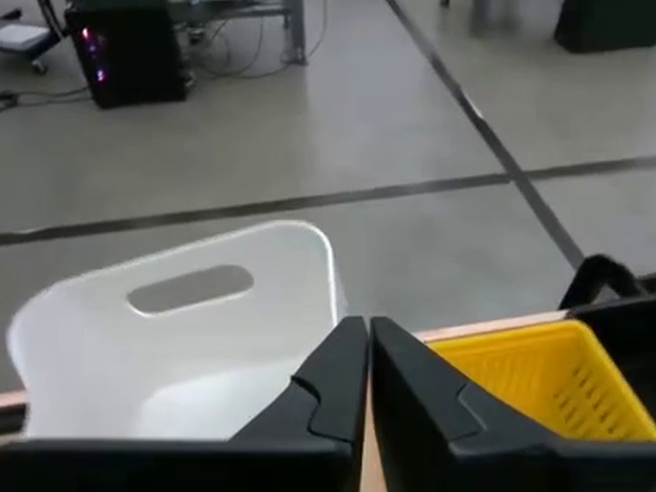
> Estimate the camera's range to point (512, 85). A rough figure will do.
I'd estimate 103 in.
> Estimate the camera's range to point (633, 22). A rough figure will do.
I'd estimate 107 in.
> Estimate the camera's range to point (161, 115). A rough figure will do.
I'd estimate 99 in.
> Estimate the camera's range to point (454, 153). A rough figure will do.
I'd estimate 87 in.
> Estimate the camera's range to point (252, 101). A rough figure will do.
I'd estimate 102 in.
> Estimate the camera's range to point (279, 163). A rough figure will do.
I'd estimate 87 in.
